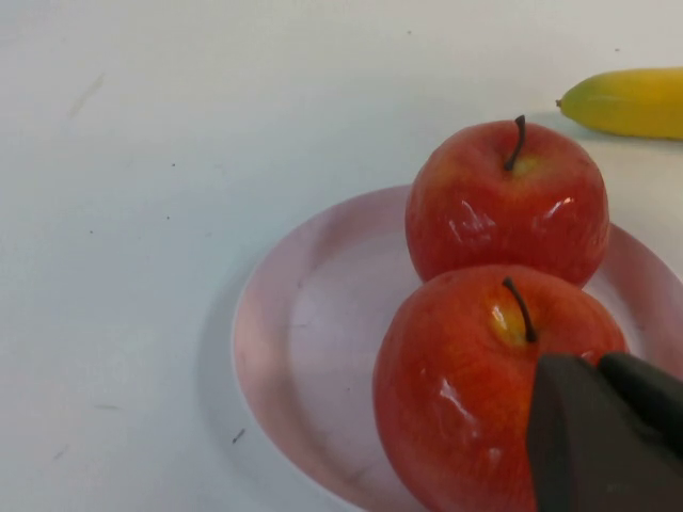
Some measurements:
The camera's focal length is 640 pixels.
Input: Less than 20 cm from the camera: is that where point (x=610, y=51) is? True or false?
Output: false
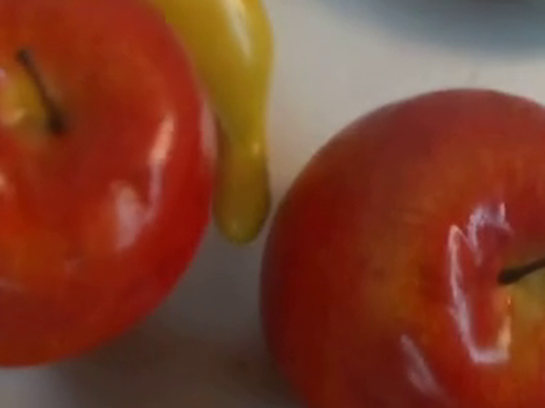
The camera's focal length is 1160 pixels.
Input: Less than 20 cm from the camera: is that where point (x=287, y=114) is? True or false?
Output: false
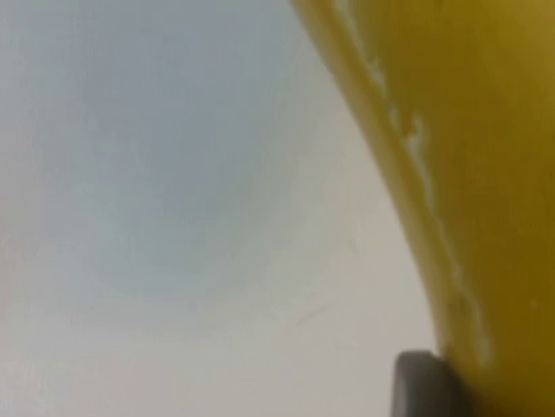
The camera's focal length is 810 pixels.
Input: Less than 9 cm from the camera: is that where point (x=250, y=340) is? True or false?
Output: false
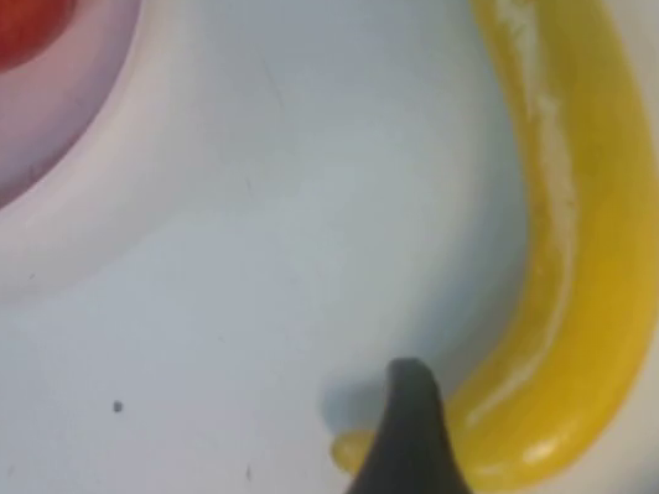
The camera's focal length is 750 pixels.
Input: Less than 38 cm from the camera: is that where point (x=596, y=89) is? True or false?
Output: true
